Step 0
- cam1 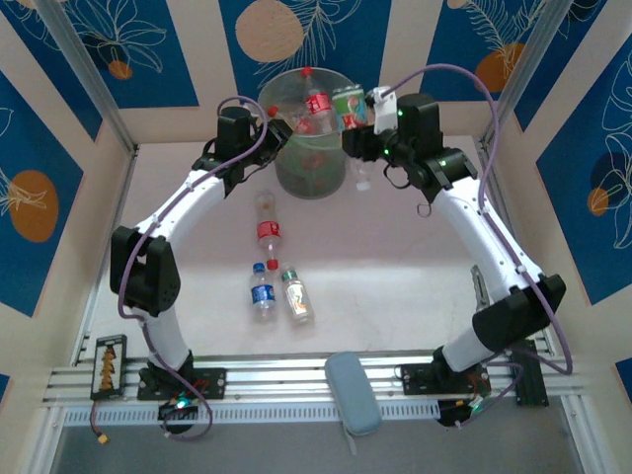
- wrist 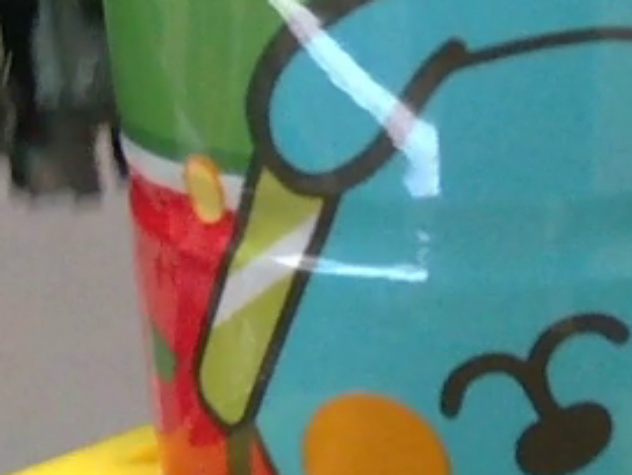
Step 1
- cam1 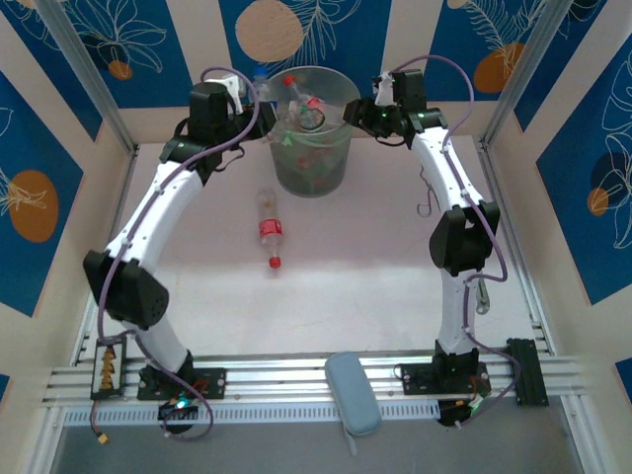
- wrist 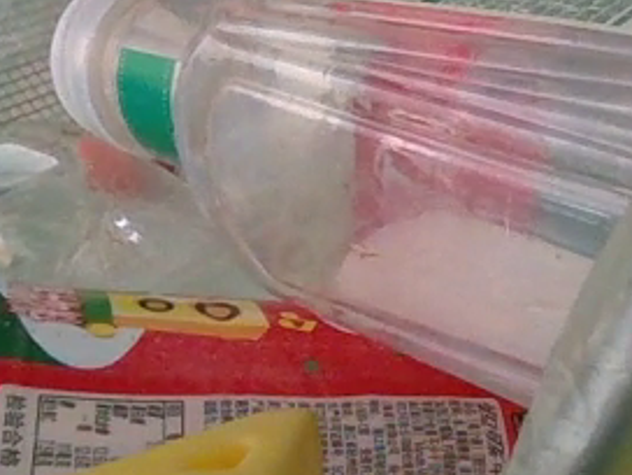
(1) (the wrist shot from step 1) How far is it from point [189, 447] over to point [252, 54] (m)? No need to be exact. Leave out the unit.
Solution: 0.09
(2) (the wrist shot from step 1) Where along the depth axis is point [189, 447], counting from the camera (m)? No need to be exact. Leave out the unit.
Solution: 0.09
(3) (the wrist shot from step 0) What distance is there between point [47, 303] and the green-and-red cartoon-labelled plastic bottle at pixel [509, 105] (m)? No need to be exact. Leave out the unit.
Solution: 0.60
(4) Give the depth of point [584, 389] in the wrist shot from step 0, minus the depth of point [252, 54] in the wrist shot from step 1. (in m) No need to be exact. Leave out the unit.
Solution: -0.11
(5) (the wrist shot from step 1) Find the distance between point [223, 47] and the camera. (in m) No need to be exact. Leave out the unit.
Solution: 0.16
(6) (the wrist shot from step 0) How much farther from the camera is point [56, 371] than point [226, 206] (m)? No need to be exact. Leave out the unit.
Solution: 0.53
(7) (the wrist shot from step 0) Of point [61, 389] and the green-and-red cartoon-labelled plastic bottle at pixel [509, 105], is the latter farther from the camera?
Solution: No.
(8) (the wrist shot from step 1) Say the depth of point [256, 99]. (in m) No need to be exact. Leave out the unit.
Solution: 0.16
